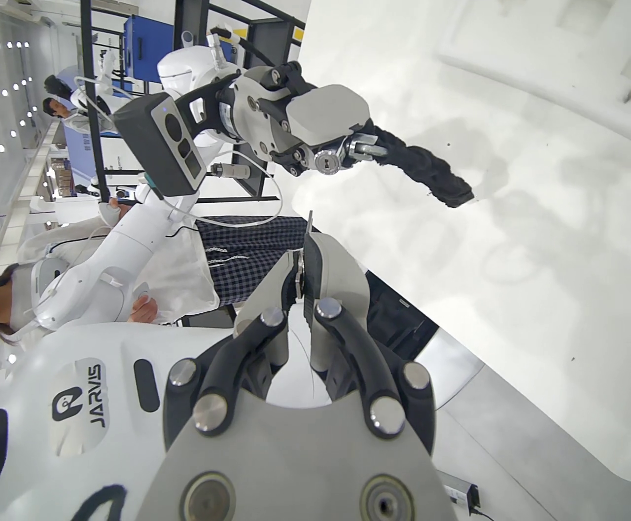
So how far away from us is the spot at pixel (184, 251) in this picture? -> The camera is 77.1 centimeters from the spot at pixel (184, 251).
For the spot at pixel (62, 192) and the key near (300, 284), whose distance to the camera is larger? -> Farther: the spot at pixel (62, 192)
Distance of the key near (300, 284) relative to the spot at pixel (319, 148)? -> Approximately 10.7 centimeters.
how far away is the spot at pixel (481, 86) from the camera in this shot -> 34.1 centimeters, roughly.
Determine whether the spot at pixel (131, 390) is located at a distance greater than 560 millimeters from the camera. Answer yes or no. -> No.
